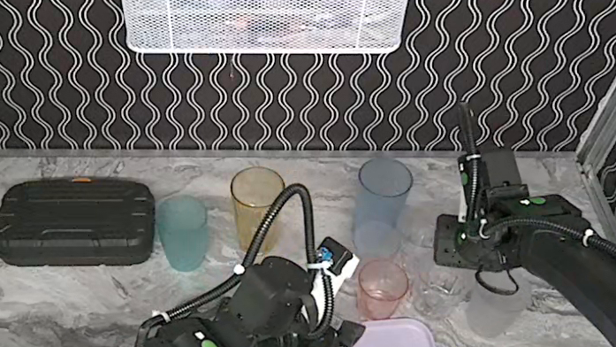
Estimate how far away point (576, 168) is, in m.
1.227
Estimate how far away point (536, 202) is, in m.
0.698
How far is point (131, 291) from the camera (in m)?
1.047
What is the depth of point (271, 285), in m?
0.612
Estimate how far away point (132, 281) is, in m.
1.051
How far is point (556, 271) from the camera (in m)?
0.625
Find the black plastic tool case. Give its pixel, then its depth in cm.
(41, 222), 104.0 cm
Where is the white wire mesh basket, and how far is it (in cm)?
(290, 8), 62.2 cm
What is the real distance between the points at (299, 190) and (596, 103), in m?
0.809
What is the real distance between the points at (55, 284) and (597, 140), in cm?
99.5
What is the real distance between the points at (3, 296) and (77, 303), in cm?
11.7
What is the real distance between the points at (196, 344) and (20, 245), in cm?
52.8
